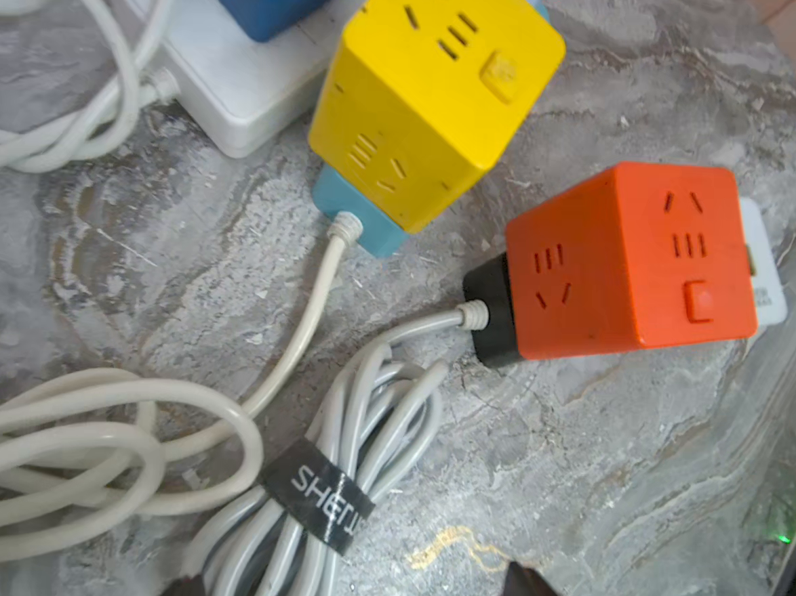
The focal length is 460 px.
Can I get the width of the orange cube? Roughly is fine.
about 6cm
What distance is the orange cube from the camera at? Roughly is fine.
about 15cm
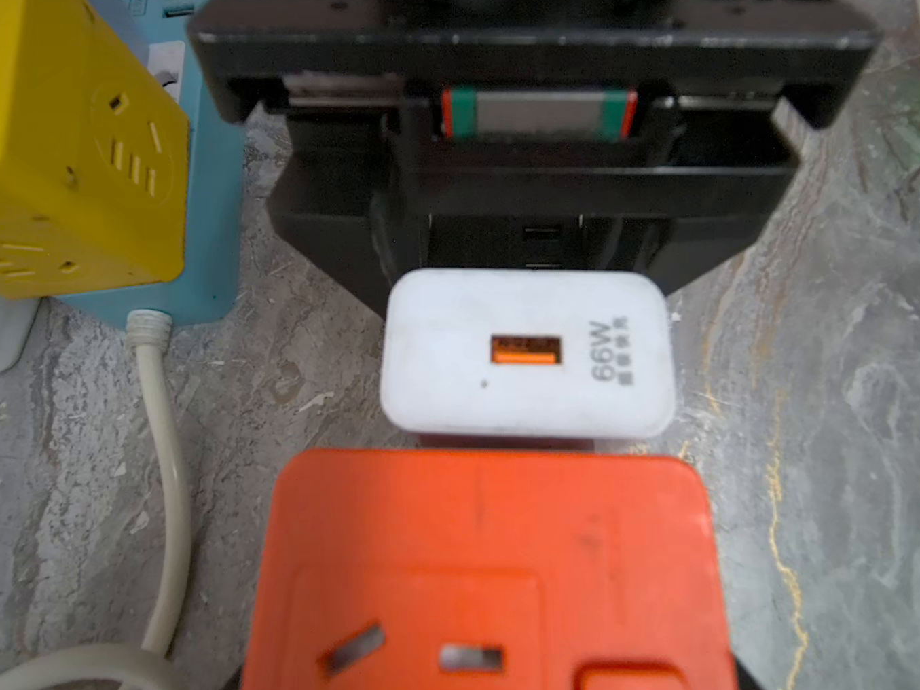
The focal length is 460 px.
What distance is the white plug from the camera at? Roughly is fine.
about 7cm
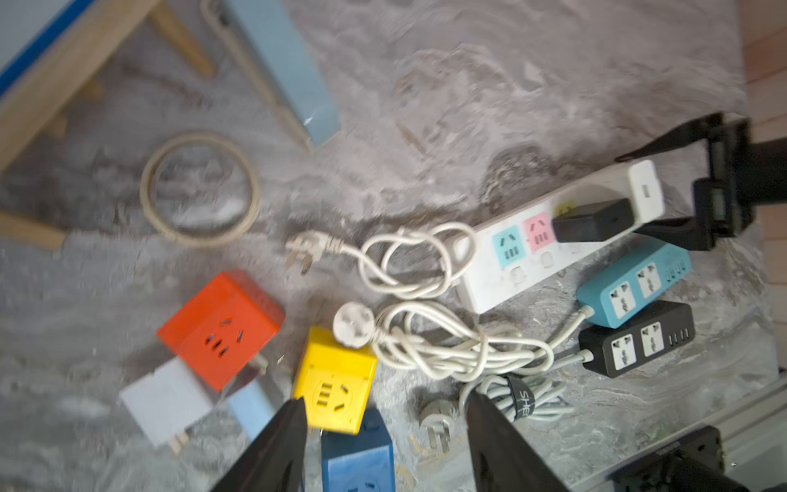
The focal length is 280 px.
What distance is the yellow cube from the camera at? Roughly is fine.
about 22cm
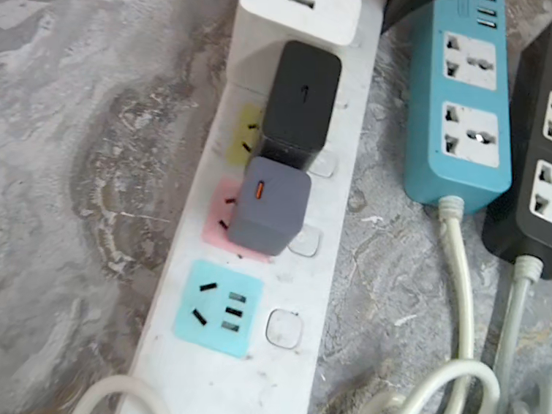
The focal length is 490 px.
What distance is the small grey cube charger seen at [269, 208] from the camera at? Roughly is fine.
about 21cm
